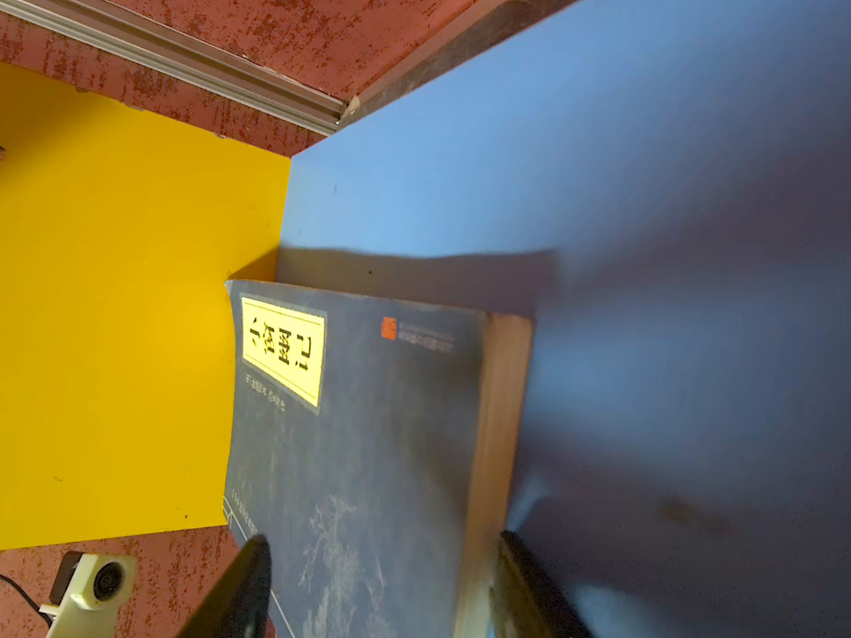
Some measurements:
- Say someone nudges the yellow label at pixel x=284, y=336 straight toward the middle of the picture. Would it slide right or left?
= right
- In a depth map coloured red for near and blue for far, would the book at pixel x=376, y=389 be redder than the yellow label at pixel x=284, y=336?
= yes
